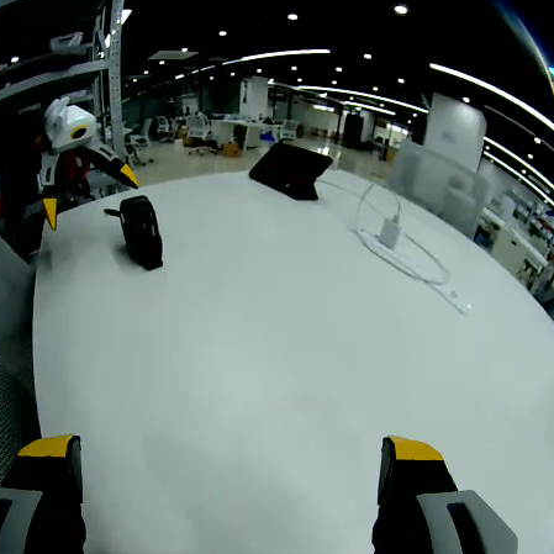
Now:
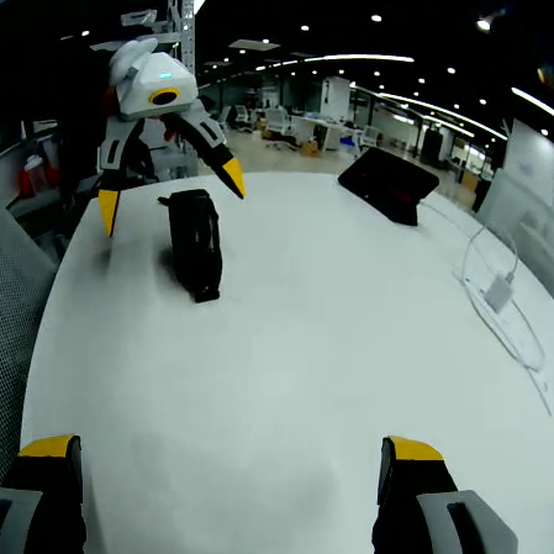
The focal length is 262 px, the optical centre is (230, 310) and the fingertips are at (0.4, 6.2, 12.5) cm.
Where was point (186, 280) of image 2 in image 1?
[137, 258]
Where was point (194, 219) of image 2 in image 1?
[139, 214]
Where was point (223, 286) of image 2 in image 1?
[166, 259]
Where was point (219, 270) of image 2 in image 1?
[160, 247]
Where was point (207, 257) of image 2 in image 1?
[151, 240]
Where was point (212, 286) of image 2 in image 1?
[157, 258]
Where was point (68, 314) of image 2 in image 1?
[52, 307]
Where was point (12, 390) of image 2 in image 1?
[12, 385]
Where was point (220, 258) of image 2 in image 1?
[160, 239]
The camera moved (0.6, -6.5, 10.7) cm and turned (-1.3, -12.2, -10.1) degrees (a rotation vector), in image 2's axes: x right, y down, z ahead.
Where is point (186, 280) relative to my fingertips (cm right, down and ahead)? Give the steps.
Same point in image 1: (137, 258)
Lens distortion: too large to triangulate
Estimated depth ~ 25.3 cm
Right of the camera = (x - centre x) * depth / focal length = (186 - 230) * 25.3 / 262 = -4.2 cm
Down from the camera = (y - centre y) * depth / focal length = (280 - 310) * 25.3 / 262 = -2.9 cm
Offset = (right, down, depth) - fingertips = (-4.2, -2.9, 25.3) - (0.4, 6.2, 12.5) = (-4.6, -9.1, 12.8) cm
Between the fingers? no
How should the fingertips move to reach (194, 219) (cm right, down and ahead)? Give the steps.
Same point in image 1: (139, 214)
Lens distortion: too large to triangulate
Estimated depth ~ 22.5 cm
Right of the camera ~ -3.2 cm
Down from the camera ~ -8.3 cm
Offset = (right, down, depth) - fingertips = (-3.2, -8.3, 22.5) - (0.4, 6.2, 12.5) = (-3.6, -14.5, 10.0) cm
Between the fingers? no
